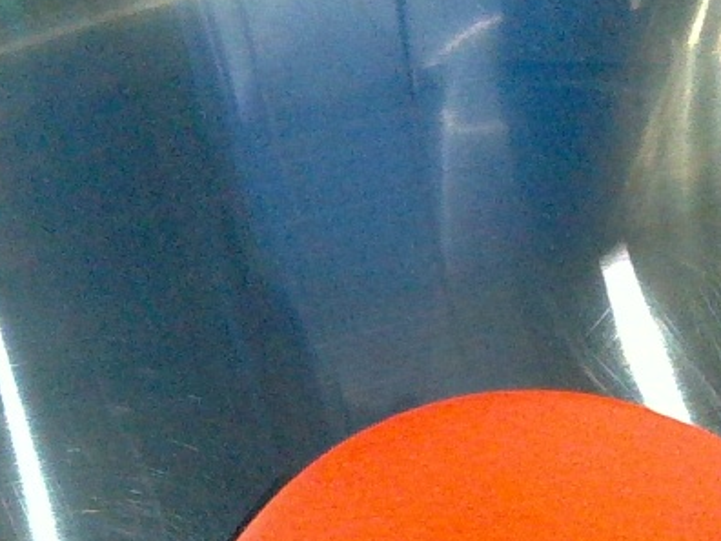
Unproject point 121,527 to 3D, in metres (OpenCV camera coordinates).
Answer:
(-0.050, 0.053, 0.148)

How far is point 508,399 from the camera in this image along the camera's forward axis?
7.4cm

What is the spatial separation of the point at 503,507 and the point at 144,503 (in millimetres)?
108

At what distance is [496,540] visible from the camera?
6.1cm

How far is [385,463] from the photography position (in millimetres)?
69

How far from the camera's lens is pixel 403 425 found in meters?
0.073

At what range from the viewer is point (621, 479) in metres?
0.064

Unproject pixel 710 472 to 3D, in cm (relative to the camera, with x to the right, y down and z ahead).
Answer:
(3.3, 1.9, 6.5)

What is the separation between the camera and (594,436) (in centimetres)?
6.8

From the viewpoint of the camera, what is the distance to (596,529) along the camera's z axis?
0.199ft

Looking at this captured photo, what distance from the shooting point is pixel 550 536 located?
0.200 ft

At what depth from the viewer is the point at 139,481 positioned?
0.154 m

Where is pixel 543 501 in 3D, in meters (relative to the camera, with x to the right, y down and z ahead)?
(0.016, 0.021, 0.063)
